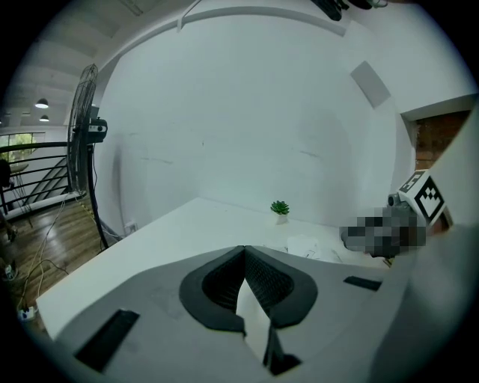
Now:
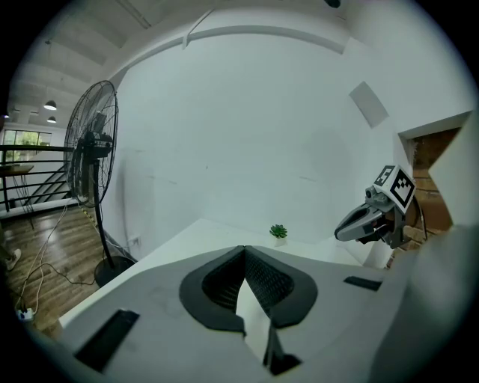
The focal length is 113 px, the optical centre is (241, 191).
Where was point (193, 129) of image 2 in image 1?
[188, 105]
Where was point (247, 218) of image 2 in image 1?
[246, 195]
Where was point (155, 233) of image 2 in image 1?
[151, 217]
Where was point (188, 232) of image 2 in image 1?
[183, 209]
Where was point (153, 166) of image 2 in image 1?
[147, 147]
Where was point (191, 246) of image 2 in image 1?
[186, 221]
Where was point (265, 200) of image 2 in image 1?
[265, 176]
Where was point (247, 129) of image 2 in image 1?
[244, 102]
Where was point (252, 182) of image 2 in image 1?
[251, 157]
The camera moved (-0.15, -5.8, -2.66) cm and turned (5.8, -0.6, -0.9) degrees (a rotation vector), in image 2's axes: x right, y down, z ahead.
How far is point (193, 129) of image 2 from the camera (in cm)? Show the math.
In image 1: (188, 105)
Lens distortion: too large to triangulate
Depth ≈ 51.5 cm
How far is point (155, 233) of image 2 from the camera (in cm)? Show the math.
In image 1: (151, 217)
Lens distortion: too large to triangulate
Depth ≈ 61.0 cm
